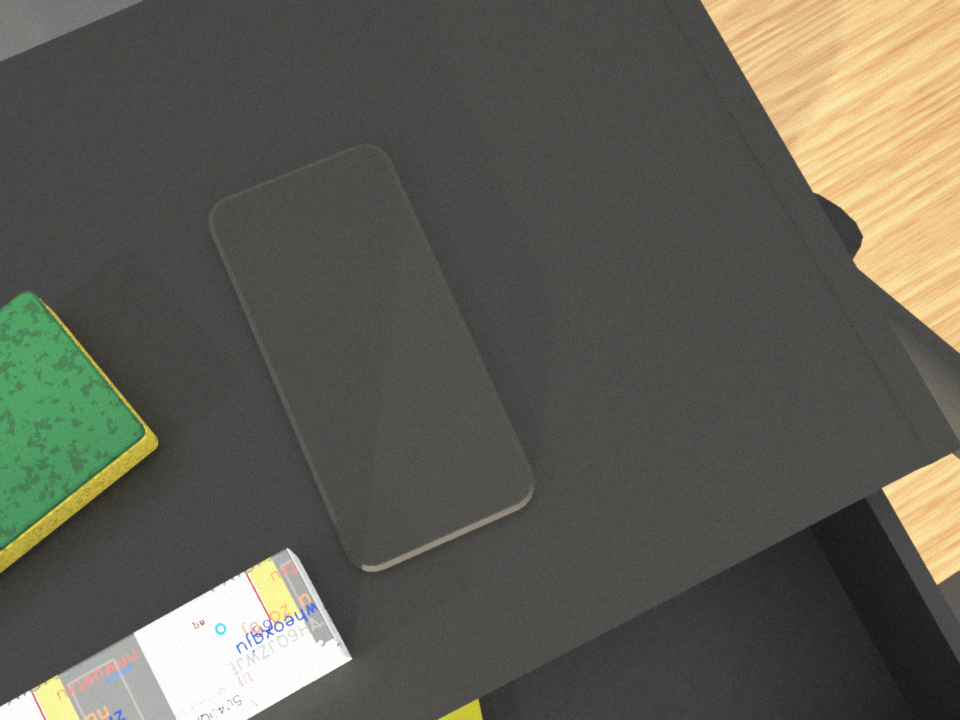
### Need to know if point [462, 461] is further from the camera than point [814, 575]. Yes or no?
No

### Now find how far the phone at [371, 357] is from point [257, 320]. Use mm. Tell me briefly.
Around 46 millimeters.

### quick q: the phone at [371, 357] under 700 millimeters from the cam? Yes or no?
Yes

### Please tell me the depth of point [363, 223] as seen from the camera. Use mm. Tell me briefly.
Roughly 521 millimeters.

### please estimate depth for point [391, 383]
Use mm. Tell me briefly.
Somewhere near 506 millimeters.

